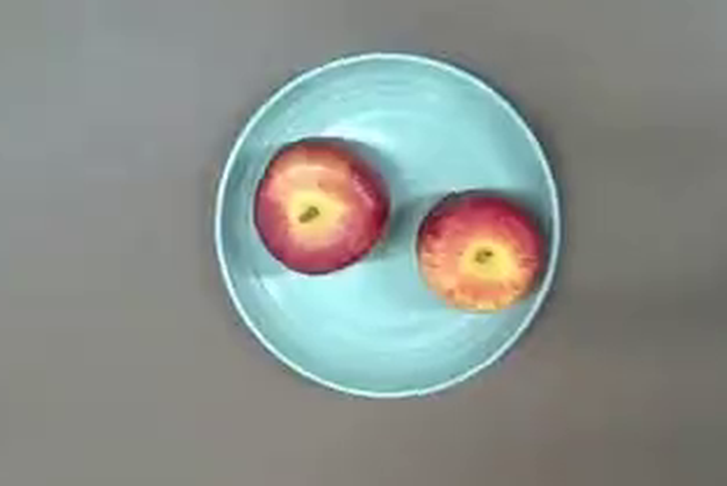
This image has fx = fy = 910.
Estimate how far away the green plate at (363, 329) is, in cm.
53.4
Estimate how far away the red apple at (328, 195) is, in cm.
49.0
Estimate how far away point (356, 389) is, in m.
0.55
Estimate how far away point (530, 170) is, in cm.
51.9
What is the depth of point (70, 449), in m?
0.59
